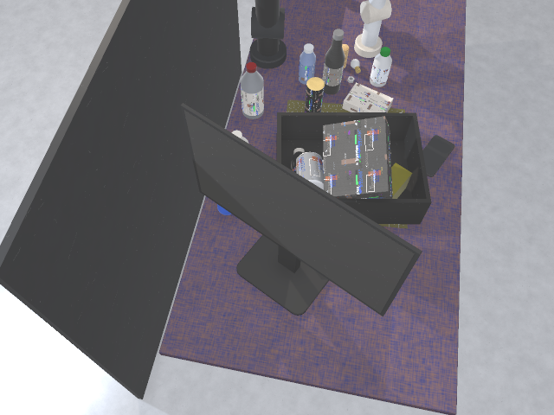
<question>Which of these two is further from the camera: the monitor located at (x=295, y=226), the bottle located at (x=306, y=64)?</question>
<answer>the bottle</answer>
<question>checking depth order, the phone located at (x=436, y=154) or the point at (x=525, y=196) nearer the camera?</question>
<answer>the phone located at (x=436, y=154)</answer>
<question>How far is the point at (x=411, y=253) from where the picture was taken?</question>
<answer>0.93 m</answer>
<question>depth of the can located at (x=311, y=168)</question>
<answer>1.41 m</answer>
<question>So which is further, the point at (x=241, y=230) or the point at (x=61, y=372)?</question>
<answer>the point at (x=61, y=372)</answer>
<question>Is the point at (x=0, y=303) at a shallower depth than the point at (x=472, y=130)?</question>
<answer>yes</answer>
